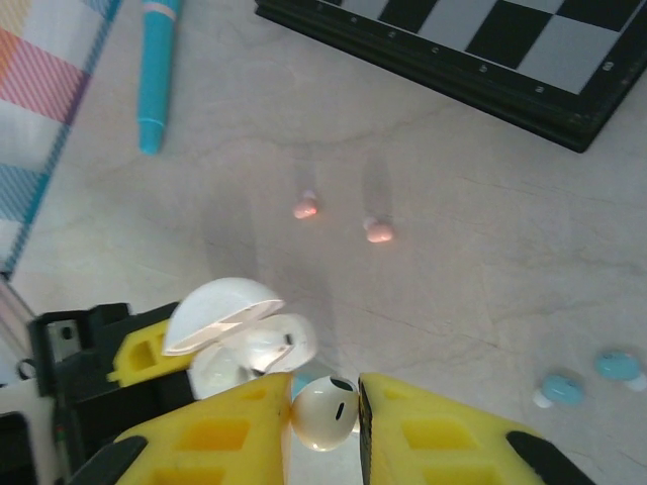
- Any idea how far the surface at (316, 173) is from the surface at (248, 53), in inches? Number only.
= 6.8
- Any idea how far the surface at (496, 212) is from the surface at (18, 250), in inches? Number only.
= 28.1
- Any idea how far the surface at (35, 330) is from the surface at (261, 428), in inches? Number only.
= 6.1
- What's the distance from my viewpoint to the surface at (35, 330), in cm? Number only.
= 17.1
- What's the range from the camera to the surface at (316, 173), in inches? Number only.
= 14.5
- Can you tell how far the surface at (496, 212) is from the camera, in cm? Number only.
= 29.1
